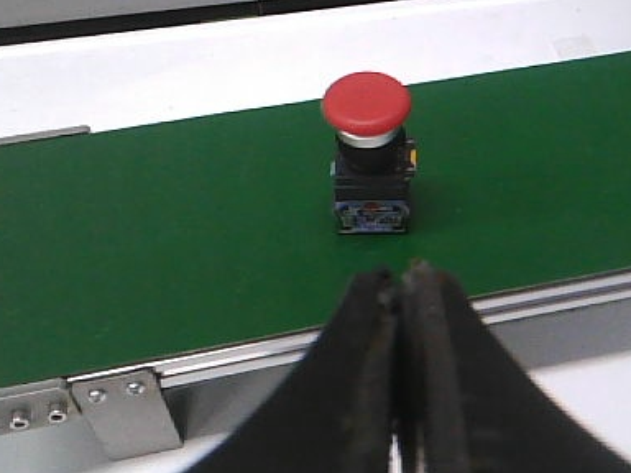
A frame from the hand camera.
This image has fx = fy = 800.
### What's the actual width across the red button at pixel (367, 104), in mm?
about 36 millimetres

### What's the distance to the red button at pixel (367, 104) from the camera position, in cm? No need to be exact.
about 33 centimetres

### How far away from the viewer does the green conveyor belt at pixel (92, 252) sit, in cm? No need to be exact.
about 38 centimetres

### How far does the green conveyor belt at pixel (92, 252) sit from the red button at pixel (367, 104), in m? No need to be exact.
about 0.15 metres

